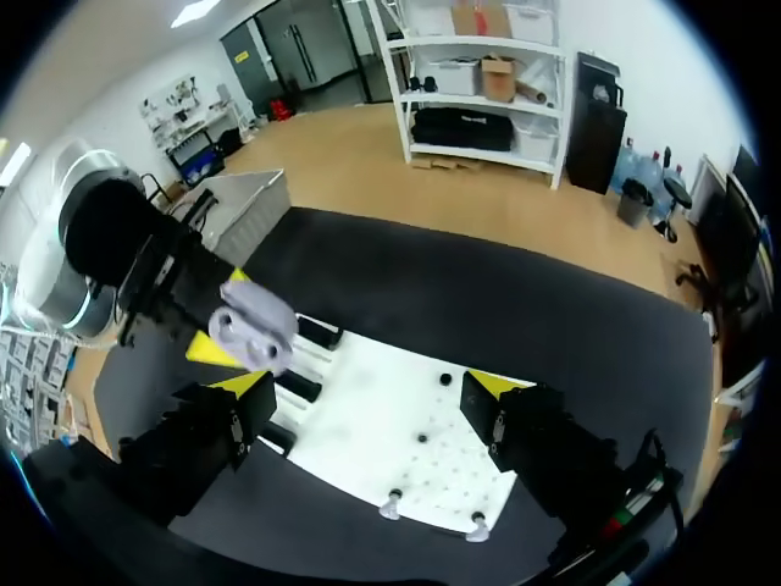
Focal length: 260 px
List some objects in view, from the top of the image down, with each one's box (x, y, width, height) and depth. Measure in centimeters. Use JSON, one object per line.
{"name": "white metal shelf", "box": [400, 92, 163, 26], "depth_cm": 108.1}
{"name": "black bag", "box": [411, 107, 103, 44], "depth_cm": 159.8}
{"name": "black bag", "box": [218, 128, 25, 28], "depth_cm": 318.9}
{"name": "white metal shelf", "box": [410, 143, 144, 32], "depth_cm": 144.9}
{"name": "grey plastic bin", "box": [173, 170, 117, 97], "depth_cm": 37.8}
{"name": "light purple plastic part", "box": [209, 281, 89, 95], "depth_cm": 12.8}
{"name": "white pegboard", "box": [289, 332, 227, 200], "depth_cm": 22.2}

